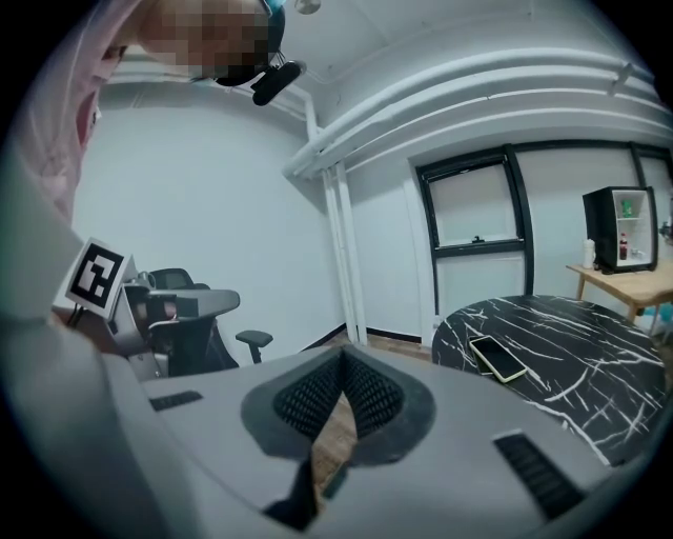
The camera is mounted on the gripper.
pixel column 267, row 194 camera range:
54 inches.
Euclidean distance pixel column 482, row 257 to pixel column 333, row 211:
59 inches.
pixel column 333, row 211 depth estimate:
62 inches.
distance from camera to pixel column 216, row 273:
41 inches.
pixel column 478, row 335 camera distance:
16 inches.
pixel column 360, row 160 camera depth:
58 inches.
